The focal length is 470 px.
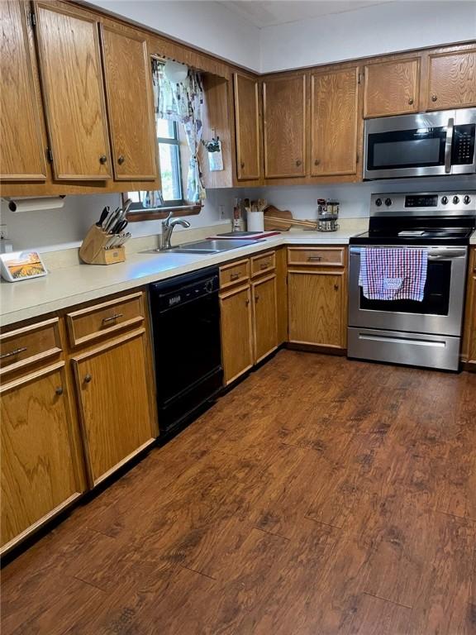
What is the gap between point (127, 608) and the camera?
153 cm

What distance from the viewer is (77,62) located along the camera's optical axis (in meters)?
2.17

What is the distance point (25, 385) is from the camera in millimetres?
1697

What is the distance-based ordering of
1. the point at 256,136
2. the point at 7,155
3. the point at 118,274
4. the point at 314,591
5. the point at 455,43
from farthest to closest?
the point at 256,136
the point at 455,43
the point at 118,274
the point at 7,155
the point at 314,591

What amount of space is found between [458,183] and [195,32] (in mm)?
2157

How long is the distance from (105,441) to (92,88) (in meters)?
1.66

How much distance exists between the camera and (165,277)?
7.77ft

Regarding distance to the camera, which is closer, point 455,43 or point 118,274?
point 118,274

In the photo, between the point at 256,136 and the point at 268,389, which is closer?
the point at 268,389

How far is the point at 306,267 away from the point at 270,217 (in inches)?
32.2

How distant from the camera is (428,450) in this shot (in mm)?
2357

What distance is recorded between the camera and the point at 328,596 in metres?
1.54

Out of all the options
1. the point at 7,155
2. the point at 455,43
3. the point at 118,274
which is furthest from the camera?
the point at 455,43

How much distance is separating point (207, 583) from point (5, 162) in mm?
1776

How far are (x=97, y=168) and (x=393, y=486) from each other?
2048 mm

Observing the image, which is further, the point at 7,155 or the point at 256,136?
the point at 256,136

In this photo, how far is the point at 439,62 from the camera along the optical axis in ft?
10.5

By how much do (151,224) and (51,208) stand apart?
906 millimetres

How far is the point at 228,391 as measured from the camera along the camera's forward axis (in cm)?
315

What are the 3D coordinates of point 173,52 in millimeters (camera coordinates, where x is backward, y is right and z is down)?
(-2805, -381, -1577)

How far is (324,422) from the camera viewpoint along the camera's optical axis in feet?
8.81

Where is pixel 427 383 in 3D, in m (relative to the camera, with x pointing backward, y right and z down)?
(-3.14, 1.27, 0.44)

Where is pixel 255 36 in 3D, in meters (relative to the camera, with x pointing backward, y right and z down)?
(-3.64, 0.14, -2.17)
